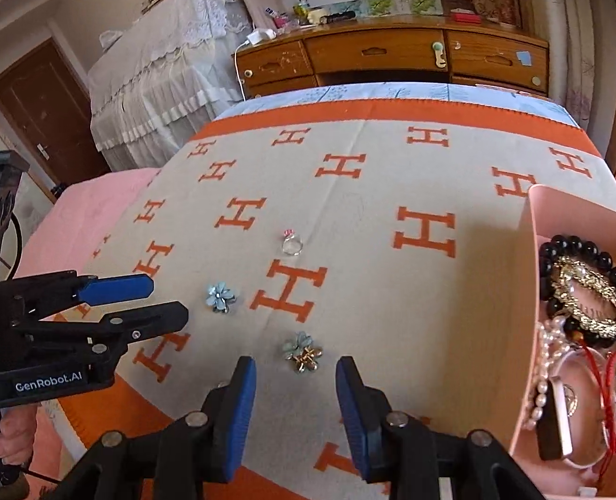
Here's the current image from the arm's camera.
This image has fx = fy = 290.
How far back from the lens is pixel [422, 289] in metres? approx. 0.172m
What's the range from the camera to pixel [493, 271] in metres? approx. 0.164m
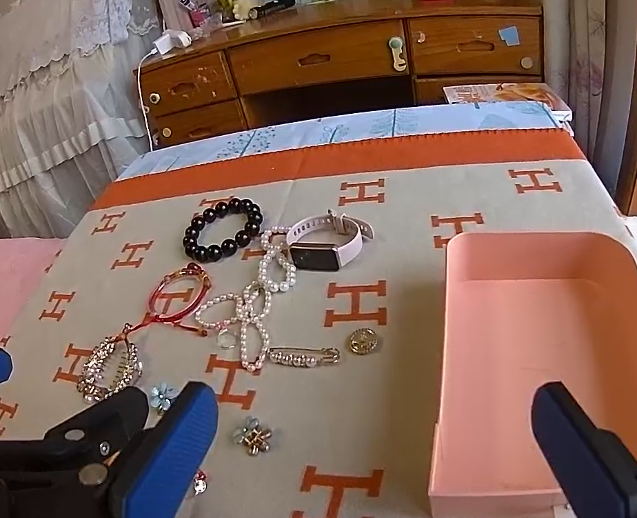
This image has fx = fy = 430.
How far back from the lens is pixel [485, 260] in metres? approx. 0.280m
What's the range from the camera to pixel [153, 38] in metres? approx. 1.284m
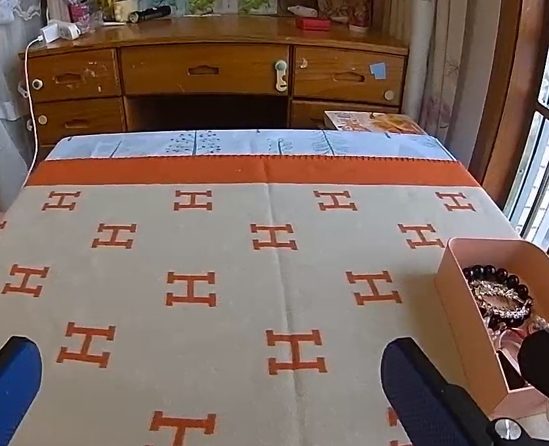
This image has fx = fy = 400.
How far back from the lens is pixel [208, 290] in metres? approx. 0.365m
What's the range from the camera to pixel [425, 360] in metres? approx. 0.100m
